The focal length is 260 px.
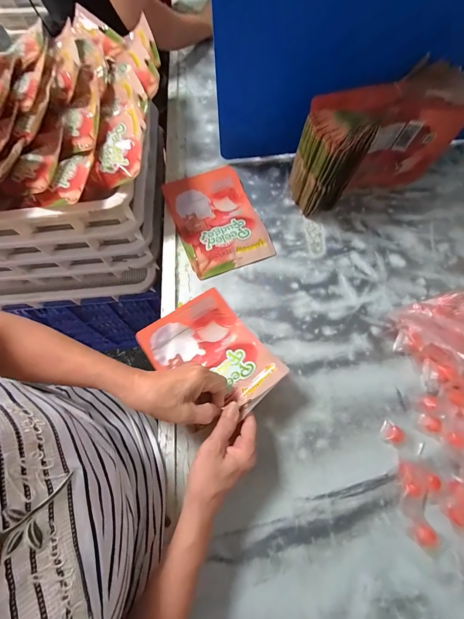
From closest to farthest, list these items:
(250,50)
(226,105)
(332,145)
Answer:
(332,145), (250,50), (226,105)

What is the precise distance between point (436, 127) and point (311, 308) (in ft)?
1.211

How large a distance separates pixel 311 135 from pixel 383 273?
26.7cm

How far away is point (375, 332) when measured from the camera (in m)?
0.439

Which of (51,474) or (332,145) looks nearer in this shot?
(51,474)

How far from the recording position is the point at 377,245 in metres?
0.509

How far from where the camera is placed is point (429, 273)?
0.480m

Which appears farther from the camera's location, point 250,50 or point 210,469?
point 250,50

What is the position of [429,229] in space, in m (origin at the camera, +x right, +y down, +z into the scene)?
(0.385, -0.155, 0.517)

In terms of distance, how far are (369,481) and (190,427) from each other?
10.12 inches

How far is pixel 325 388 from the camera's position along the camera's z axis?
0.409 m

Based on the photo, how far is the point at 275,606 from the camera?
31.4cm

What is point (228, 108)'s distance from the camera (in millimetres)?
528

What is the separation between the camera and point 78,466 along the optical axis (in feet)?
0.761

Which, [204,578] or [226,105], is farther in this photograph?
[226,105]

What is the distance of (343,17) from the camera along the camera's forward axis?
0.465 meters

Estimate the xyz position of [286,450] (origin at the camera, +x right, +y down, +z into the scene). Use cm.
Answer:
(7.7, 20.1, 37.6)

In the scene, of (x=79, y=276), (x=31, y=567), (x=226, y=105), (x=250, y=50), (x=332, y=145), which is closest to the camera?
(x=31, y=567)

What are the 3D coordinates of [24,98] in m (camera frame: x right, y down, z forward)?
(-0.390, -0.395, 0.497)

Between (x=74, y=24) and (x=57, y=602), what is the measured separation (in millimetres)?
951

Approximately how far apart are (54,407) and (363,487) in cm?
39.0

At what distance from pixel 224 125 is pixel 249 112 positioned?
0.065m

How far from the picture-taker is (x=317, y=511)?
13.71 inches
